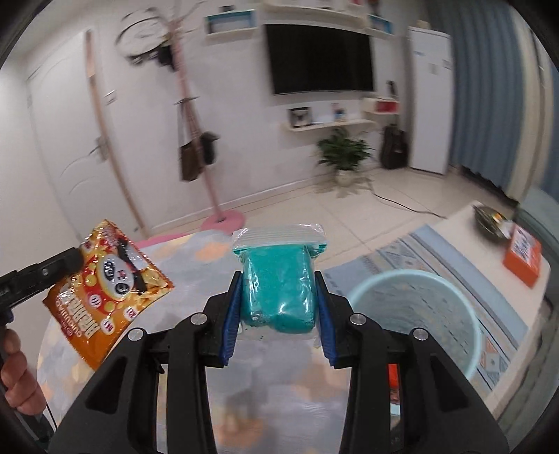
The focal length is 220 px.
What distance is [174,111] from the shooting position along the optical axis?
1285mm

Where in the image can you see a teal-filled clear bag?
(279, 286)

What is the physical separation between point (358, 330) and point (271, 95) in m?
1.780

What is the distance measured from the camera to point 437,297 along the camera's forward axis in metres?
0.320

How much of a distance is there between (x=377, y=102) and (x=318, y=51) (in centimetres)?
74.4

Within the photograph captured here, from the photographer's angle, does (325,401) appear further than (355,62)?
No

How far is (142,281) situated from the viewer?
0.445 feet

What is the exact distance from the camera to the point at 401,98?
1843mm

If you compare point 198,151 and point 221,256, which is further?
point 198,151

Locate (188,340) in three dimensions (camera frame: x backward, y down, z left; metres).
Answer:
(-0.061, 0.039, 0.031)

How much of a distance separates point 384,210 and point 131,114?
2116 millimetres

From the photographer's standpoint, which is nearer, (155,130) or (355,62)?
(155,130)

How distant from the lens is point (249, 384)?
0.574 feet

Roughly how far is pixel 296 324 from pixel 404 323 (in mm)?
457

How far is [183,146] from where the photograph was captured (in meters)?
1.224

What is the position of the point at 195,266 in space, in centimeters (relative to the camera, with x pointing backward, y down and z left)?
(-31.5, 6.2, 13.2)

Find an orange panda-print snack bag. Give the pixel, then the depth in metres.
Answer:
[106,291], 0.115 metres

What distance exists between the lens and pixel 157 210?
163.3cm

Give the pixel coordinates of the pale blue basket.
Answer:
[465,305]

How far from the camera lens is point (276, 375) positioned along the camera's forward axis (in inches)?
7.12

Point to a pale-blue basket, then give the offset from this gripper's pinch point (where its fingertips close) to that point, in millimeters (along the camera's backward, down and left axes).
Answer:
(413,310), offset (-242, 143, -286)
